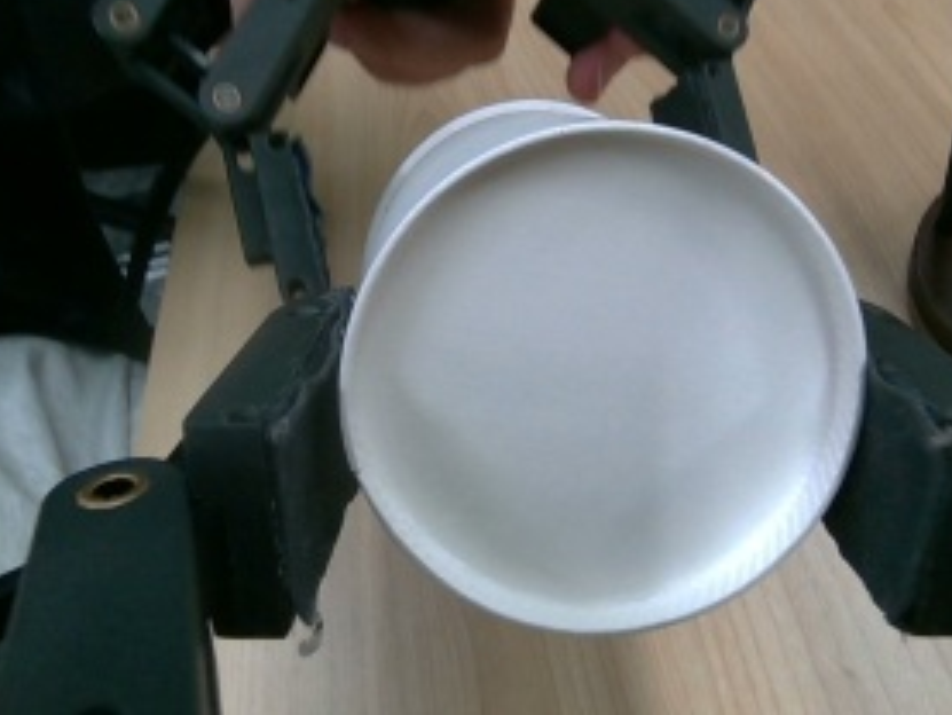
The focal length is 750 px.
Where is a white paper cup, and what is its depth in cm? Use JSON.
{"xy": [606, 359], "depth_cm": 8.2}
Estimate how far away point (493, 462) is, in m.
0.083
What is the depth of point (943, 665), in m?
0.177
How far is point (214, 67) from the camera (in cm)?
13.7
